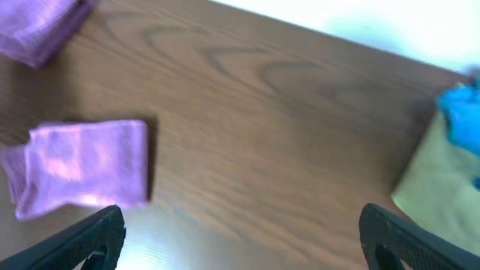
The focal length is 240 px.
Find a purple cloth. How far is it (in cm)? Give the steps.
Location: (83, 169)
Endpoints: (71, 123), (81, 204)
Span in the image = √((81 − 71)² + (204 − 123)²) = 82 px
Actual span ≈ 10.3 cm
Distance from the camera = focal length × actual span / span in the image = 240 × 10.3 / 82 = 30.1 cm
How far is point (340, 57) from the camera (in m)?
0.399
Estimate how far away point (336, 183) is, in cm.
34.4
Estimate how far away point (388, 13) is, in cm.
35.2
